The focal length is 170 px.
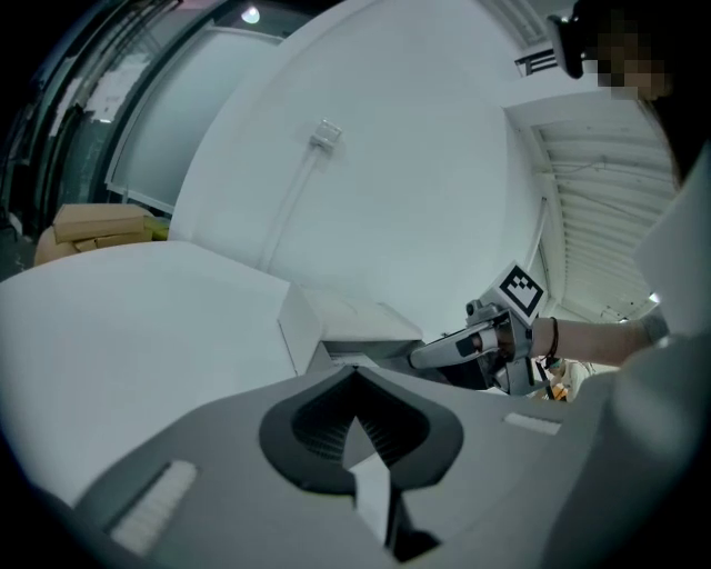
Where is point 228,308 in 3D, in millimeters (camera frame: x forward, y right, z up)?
(274, -243, -47)

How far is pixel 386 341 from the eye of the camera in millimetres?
273

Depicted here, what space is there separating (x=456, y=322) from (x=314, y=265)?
0.981 meters

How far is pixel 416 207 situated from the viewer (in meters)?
0.654

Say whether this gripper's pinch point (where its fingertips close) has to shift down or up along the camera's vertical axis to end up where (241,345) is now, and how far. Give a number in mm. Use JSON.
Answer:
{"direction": "down", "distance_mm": 42}

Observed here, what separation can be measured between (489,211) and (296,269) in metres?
1.137

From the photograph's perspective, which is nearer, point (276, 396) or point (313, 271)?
point (276, 396)

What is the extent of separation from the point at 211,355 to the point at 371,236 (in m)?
0.595

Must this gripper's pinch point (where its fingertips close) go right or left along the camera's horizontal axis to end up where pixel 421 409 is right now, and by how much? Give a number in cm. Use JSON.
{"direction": "right", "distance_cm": 1.7}

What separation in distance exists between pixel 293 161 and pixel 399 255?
535 millimetres

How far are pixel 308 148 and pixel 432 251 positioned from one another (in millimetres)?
676

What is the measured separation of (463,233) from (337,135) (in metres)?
0.769

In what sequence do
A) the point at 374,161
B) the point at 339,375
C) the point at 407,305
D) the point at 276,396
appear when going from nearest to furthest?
1. the point at 276,396
2. the point at 339,375
3. the point at 374,161
4. the point at 407,305

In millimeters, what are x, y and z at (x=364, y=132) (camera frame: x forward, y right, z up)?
(493, 34, 557)

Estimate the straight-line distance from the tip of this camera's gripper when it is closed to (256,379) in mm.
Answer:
177

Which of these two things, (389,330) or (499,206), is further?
(499,206)

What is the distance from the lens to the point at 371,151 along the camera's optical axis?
1.726 feet

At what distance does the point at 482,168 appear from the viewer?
71.2 centimetres

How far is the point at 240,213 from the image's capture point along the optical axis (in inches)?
17.97

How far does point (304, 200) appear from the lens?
51.6 centimetres

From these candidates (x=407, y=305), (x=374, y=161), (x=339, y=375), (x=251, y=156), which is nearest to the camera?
(x=339, y=375)

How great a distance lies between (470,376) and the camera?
0.191 m

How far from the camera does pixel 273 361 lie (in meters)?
0.228

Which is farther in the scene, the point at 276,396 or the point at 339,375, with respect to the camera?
the point at 339,375

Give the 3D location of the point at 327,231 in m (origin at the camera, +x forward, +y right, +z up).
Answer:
(0.574, -0.101, 0.185)

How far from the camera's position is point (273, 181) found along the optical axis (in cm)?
46.2

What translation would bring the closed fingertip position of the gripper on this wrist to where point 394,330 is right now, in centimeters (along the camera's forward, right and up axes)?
(18.2, 6.2, -3.1)
